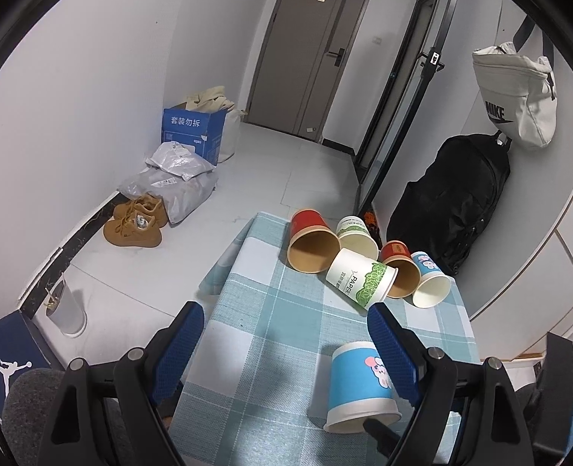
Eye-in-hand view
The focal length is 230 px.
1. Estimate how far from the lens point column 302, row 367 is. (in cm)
21.0 centimetres.
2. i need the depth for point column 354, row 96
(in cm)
Around 196.9 centimetres.
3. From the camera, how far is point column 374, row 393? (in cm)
I'd estimate 14.3 centimetres.
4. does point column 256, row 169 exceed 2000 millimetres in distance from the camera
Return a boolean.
False
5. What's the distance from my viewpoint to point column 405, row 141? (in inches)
42.1 inches, roughly.
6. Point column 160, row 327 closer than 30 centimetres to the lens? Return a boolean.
False
